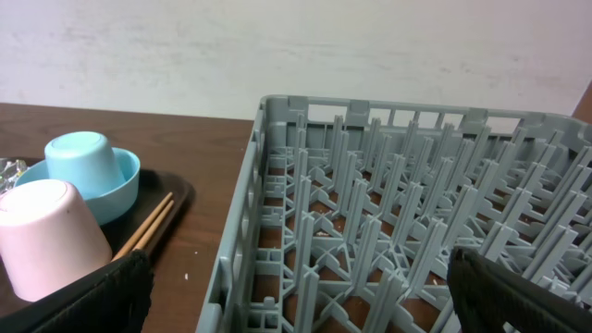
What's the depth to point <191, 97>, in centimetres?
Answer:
57.3
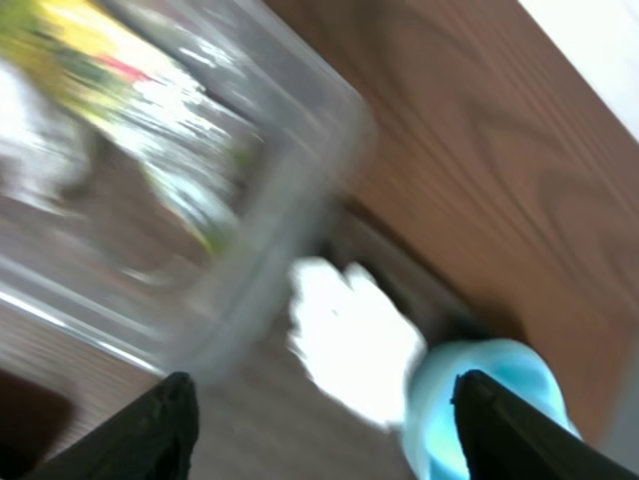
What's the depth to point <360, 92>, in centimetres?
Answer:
27.8
